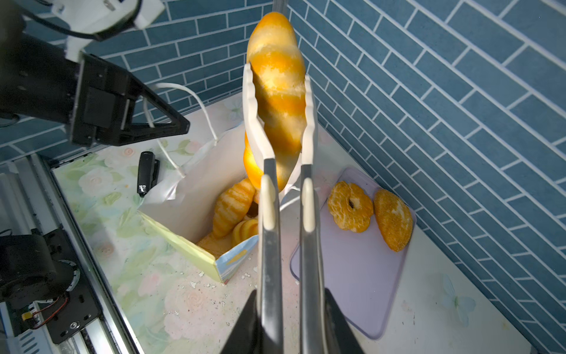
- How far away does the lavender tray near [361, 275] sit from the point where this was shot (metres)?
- approx. 0.528 m
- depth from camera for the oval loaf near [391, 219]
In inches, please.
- approx. 21.5 in
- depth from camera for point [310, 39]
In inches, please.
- approx. 24.2 in
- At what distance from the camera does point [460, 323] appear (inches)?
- approx. 21.1 in
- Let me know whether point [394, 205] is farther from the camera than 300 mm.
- yes
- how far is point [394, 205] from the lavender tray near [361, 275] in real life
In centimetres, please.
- approx. 20.3 cm
